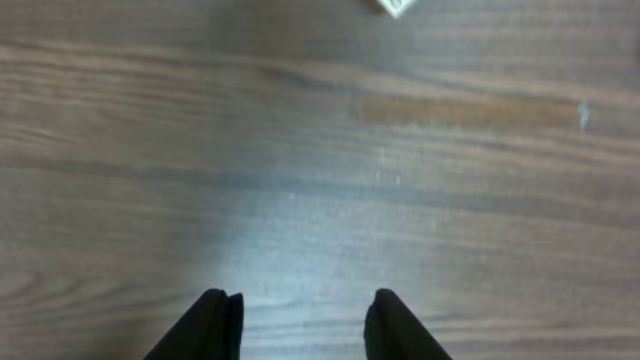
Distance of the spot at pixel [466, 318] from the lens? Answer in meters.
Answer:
0.322 m
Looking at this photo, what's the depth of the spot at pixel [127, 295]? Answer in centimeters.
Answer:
31.3 cm
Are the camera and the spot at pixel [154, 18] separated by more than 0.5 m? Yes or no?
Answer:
no
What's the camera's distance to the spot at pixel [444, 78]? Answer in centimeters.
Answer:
25.0 cm
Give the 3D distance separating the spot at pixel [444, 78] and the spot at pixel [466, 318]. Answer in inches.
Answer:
6.7 in
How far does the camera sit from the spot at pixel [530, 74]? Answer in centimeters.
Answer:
24.9 cm
